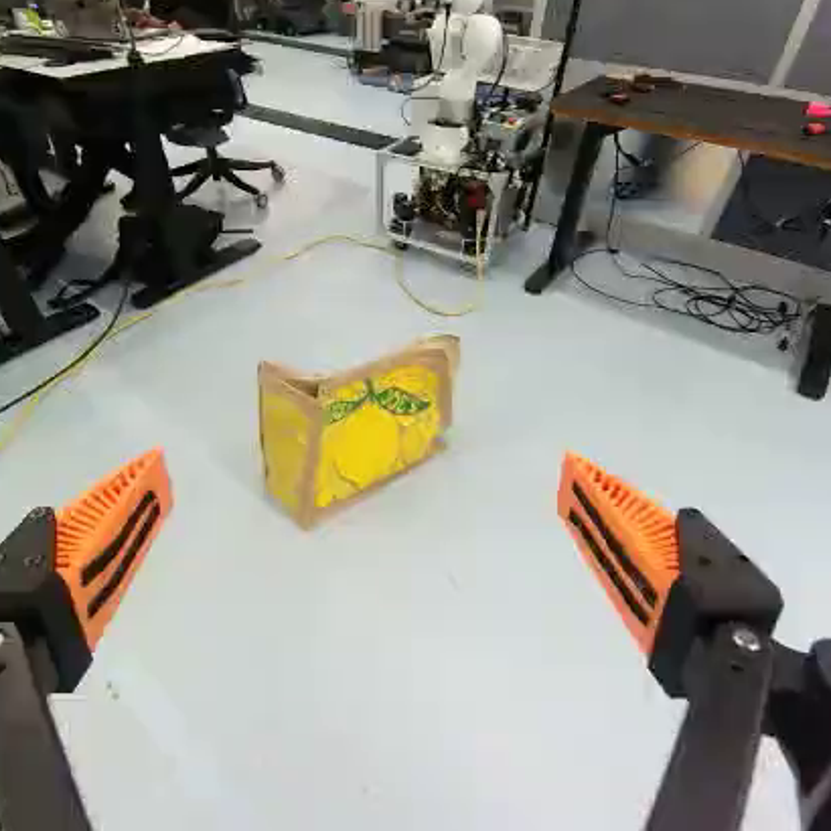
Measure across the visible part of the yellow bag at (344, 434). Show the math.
Actual size ≈ 45.7 cm
Opposite edges: (260, 448), (450, 418)
Size in pixels = sqrt((450 - 260)^2 + (448 - 418)^2) = 192 px
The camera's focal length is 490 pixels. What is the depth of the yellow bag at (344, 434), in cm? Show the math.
Distance = focal length * actual size / size in pixels = 490 * 45.7 / 192 = 116.6 cm
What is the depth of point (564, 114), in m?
1.426
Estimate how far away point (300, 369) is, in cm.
148.0
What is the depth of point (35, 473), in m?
1.183
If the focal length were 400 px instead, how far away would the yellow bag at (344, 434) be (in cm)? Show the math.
Distance = focal length * actual size / size in pixels = 400 * 45.7 / 192 = 95.2 cm
